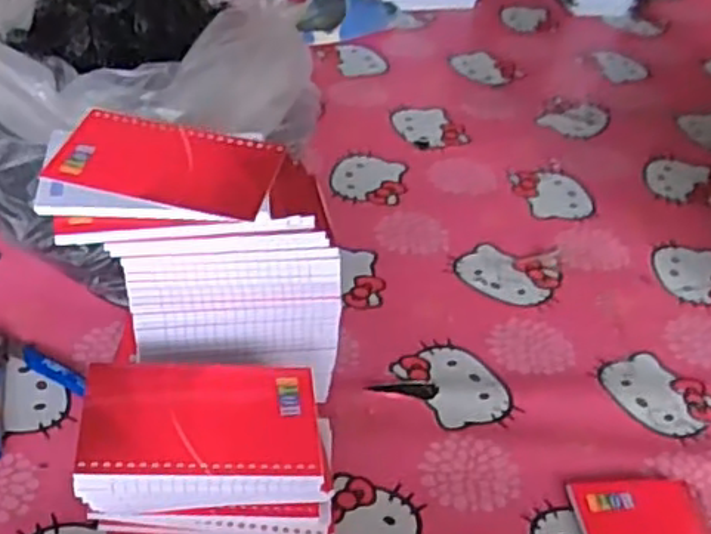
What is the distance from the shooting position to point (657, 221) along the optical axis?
838 mm

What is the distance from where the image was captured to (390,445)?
0.582 meters

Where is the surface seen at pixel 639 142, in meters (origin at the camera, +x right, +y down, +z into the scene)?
(0.300, -0.130, 0.952)

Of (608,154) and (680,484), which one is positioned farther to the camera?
(608,154)

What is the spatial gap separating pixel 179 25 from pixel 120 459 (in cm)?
43.4

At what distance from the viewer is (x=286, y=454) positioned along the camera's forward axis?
441 millimetres

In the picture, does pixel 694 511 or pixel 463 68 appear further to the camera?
pixel 463 68

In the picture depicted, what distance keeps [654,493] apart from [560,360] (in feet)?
0.426

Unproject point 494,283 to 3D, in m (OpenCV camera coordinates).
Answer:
(0.116, 0.016, 0.736)

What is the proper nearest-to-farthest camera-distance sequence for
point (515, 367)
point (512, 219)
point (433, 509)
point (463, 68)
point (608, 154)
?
point (433, 509) < point (515, 367) < point (512, 219) < point (608, 154) < point (463, 68)

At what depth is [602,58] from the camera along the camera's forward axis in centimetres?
109.2

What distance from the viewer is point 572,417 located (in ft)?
2.057

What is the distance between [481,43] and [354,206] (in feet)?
1.348

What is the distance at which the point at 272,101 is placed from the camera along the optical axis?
670 millimetres

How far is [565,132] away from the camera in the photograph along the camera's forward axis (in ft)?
3.134

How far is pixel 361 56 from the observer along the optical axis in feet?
3.405

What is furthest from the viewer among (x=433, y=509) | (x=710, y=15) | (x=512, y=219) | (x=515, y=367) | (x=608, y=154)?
(x=710, y=15)

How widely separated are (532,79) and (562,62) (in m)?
0.073

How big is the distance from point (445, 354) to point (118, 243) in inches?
11.35

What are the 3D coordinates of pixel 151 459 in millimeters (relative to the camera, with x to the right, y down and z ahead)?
(-108, 101, 427)

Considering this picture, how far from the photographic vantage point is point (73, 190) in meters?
0.473

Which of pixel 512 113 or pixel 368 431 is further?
pixel 512 113

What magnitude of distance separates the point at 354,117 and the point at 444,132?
0.318ft
